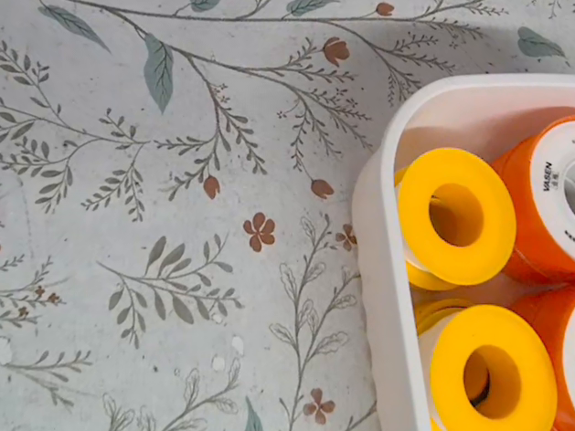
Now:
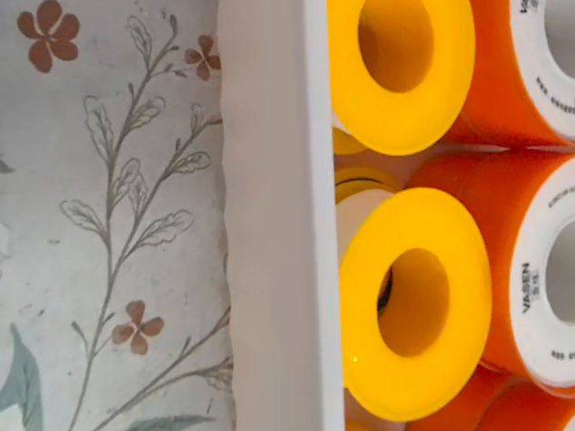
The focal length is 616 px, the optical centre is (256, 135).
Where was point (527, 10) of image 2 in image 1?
[549, 189]
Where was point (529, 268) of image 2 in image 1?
out of view
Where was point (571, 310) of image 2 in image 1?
out of view
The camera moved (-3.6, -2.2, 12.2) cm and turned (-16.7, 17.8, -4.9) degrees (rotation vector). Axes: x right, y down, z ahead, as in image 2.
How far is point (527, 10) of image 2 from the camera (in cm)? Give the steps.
In image 1: (549, 189)
Lens distortion: small, but non-square pixels can throw off triangulation
Estimated depth ≈ 17.9 cm
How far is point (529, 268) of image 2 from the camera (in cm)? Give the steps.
In image 1: out of view, so can't triangulate
Estimated depth ≈ 18.1 cm
